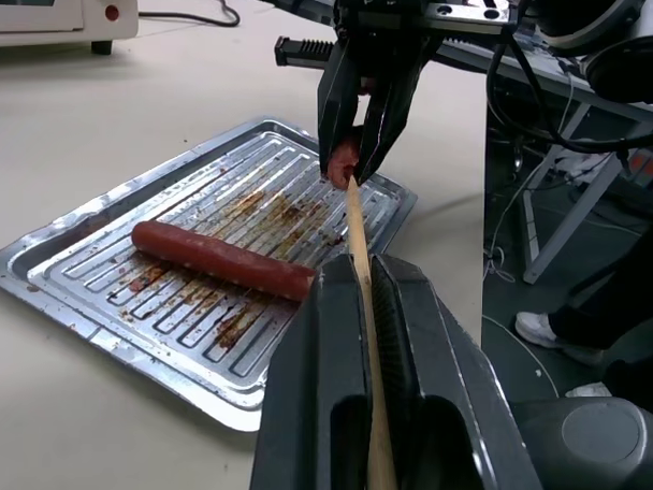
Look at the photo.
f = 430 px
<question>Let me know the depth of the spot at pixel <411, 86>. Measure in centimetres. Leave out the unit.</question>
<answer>20.1</answer>
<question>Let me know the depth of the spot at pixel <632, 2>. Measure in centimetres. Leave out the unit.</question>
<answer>24.4</answer>
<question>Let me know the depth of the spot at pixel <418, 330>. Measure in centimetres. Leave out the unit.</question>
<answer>6.6</answer>
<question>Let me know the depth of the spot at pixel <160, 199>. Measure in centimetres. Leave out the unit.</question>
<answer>23.6</answer>
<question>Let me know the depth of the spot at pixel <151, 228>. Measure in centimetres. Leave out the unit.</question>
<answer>19.9</answer>
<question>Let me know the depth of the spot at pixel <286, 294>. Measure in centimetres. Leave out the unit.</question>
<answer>19.3</answer>
